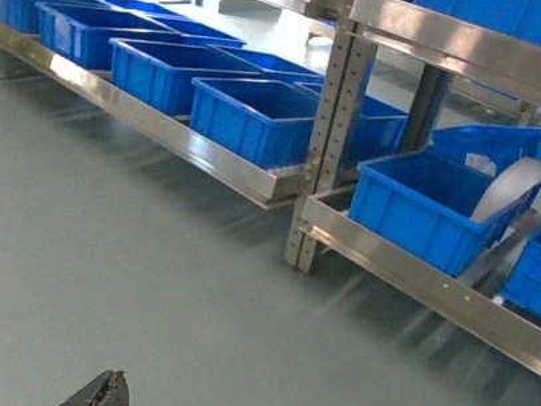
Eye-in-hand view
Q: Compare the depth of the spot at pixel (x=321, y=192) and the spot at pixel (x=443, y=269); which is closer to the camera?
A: spot at pixel (x=443, y=269)
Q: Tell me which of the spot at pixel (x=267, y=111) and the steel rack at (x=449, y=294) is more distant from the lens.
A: spot at pixel (x=267, y=111)
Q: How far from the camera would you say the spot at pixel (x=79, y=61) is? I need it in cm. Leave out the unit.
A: 209
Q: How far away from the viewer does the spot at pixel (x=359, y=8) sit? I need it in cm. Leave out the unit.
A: 125
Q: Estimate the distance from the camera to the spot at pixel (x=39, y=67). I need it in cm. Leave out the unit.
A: 228
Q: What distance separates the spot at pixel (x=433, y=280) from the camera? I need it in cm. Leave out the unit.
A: 129
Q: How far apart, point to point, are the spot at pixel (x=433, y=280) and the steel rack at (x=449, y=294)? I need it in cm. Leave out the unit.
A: 5
